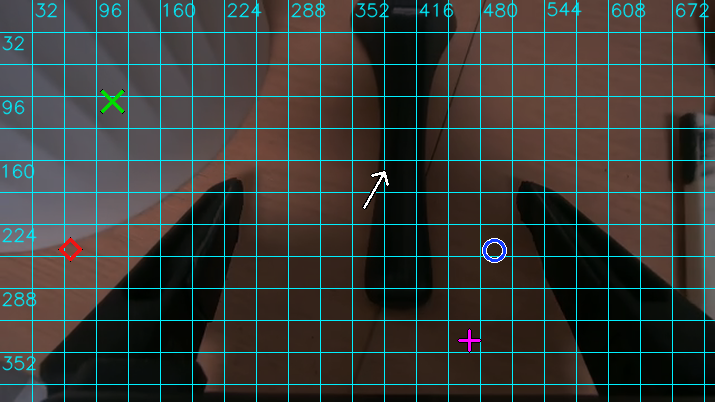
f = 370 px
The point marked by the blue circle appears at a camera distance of 0.14 metres.
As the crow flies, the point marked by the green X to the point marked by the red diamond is 0.07 metres.
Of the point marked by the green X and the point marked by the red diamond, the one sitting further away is the point marked by the red diamond.
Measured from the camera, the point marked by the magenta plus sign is 0.13 metres away.
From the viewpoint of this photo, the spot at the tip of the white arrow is 0.14 metres away.
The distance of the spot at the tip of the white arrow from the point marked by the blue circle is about 0.05 metres.
